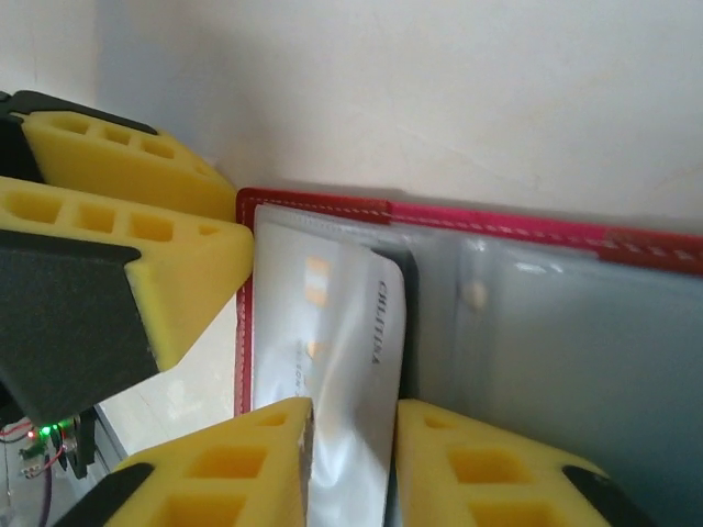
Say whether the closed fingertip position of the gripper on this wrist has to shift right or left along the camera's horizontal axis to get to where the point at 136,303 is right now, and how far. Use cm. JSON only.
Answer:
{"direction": "left", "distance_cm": 4.9}

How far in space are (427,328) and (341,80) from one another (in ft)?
0.208

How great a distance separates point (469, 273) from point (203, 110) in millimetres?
114

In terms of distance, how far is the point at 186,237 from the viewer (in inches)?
4.16

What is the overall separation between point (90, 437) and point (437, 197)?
32.5 centimetres

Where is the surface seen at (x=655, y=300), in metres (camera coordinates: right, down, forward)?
(0.047, 0.006, 0.066)

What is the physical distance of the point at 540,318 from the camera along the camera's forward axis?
79 millimetres

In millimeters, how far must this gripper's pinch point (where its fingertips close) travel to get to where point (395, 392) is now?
10

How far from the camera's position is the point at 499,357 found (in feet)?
0.278

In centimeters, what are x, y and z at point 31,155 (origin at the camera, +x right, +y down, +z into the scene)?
(-8.8, -3.0, 11.8)

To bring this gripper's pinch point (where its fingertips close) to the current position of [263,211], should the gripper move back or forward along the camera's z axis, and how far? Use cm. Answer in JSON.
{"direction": "forward", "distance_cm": 3.3}

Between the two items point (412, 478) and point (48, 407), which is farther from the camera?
point (48, 407)

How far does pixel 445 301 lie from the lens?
0.303ft

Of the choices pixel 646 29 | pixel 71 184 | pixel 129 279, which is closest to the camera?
pixel 646 29

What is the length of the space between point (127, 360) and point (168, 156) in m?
0.069

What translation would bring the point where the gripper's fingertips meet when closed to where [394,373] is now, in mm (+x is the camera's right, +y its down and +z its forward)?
(9, -9, 1)

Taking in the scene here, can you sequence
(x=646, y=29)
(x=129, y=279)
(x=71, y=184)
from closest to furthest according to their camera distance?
1. (x=646, y=29)
2. (x=129, y=279)
3. (x=71, y=184)

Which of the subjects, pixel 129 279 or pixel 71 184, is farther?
pixel 71 184

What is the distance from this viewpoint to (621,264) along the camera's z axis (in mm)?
69

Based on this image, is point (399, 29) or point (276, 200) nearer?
point (399, 29)

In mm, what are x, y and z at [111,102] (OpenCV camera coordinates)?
(-117, -79, 211)

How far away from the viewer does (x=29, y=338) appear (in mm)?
91

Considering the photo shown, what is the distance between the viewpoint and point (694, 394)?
6.3 cm

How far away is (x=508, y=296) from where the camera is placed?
0.083 meters

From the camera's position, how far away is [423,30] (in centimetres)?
8.9

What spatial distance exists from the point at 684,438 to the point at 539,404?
2.2cm

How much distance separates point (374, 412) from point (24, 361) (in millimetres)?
78
